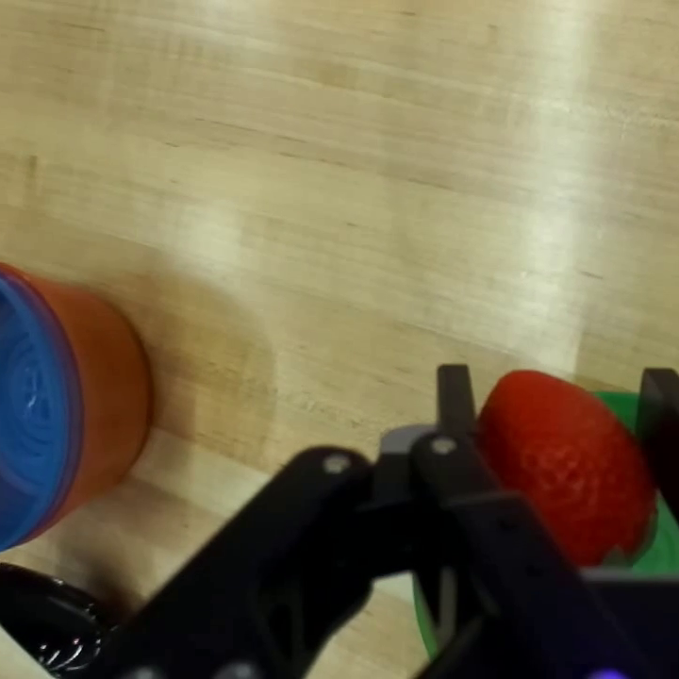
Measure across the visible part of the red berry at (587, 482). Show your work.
Real size ≈ 4.9 cm
Opposite edges: (498, 382), (641, 542)
Size in pixels = √((641 − 498)² + (542 − 382)²) = 215 px
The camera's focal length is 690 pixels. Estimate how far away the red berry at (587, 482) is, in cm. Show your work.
Depth = focal length × real size ÷ size in pixels = 690 × 4.9 ÷ 215 = 15.7 cm
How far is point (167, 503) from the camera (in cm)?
31.1
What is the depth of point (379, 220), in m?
0.267
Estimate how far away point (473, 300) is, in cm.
25.5
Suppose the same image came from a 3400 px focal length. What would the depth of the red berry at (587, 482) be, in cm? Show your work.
Depth = focal length × real size ÷ size in pixels = 3400 × 4.9 ÷ 215 = 77.5 cm
